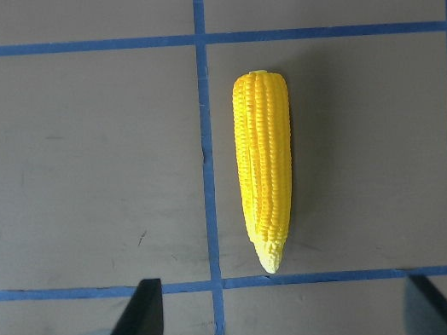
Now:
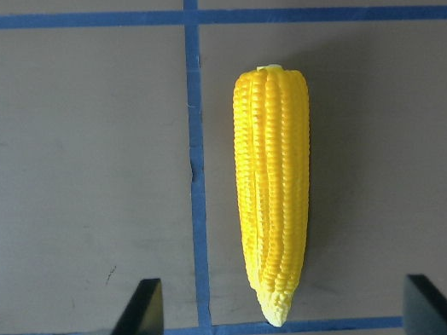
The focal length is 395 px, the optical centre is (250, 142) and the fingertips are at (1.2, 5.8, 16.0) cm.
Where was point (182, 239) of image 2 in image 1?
[196, 209]
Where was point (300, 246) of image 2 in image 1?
[286, 205]
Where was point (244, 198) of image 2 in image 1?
[242, 169]
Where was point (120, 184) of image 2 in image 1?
[149, 166]
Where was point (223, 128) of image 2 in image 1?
[225, 120]
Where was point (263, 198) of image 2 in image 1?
[256, 167]
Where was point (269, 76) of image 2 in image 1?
[257, 76]
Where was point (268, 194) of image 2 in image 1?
[259, 164]
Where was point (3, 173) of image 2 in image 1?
[61, 160]
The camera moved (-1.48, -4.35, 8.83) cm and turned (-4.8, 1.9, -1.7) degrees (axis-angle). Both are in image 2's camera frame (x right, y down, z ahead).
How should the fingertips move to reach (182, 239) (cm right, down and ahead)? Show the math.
In image 1: (196, 209)
Lens distortion: small
Without the rotation = (196, 209) rotated by (4.8, -1.9, 1.7) degrees = (182, 174)
Disparity in y = 174 - 239 = -65 px
Pixels from centre = 174 - 142 = 32 px
Depth = (focal length * move down - pixels from centre * move ahead) / disparity = (395 * (-4.35) - 32 * 8.83) / (-65) = (-1718.25 - 282.56) / (-65) = -2000.81 / (-65) = 30.8 cm
Right of the camera = (x - centre x) * depth / focal length = (182 - 250) * 30.8 / 395 = -5.3 cm
Down from the camera = (y - centre y) * depth / focal length = (239 - 142) * 30.8 / 395 = 7.6 cm
From the fingertips = (right, down, depth) - fingertips = (-5.3, 7.6, 30.8) - (1.2, 5.8, 16.0) = (-6.5, 1.8, 14.8) cm
Between the fingers? no
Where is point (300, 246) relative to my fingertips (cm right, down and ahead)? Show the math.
In image 1: (286, 205)
Lens distortion: small
Without the rotation = (286, 205) rotated by (4.8, -1.9, 1.7) degrees = (271, 172)
Disparity in y = 172 - 246 = -74 px
Pixels from centre = 172 - 142 = 30 px
Depth = (focal length * move down - pixels from centre * move ahead) / disparity = (395 * (-4.35) - 30 * 8.83) / (-74) = (-1718.25 - 264.9) / (-74) = -1983.15 / (-74) = 26.8 cm
Right of the camera = (x - centre x) * depth / focal length = (300 - 250) * 26.8 / 395 = 3.4 cm
Down from the camera = (y - centre y) * depth / focal length = (246 - 142) * 26.8 / 395 = 7.1 cm
From the fingertips = (right, down, depth) - fingertips = (3.4, 7.1, 26.8) - (1.2, 5.8, 16.0) = (2.2, 1.3, 10.8) cm
Between the fingers? no
